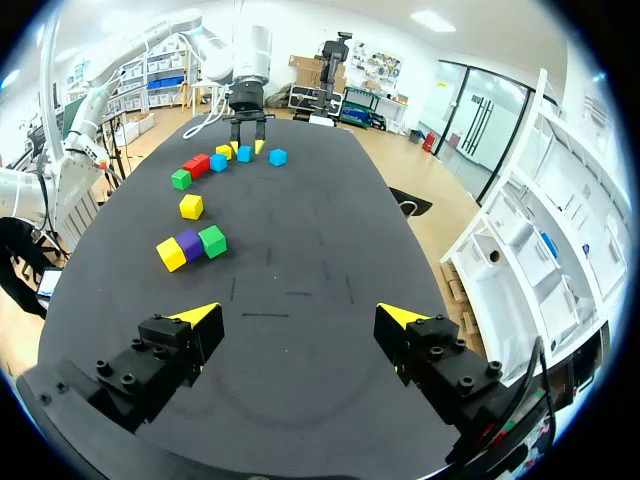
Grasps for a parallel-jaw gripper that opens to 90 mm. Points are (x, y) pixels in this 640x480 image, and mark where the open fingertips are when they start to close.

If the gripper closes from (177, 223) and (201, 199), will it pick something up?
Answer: Yes

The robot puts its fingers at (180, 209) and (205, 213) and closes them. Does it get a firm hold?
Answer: Yes

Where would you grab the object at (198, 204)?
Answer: [[177, 209], [209, 212]]

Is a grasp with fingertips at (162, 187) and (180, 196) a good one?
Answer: No

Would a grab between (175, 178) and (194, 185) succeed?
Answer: Yes

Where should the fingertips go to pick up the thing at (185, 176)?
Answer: [[167, 187], [198, 179]]

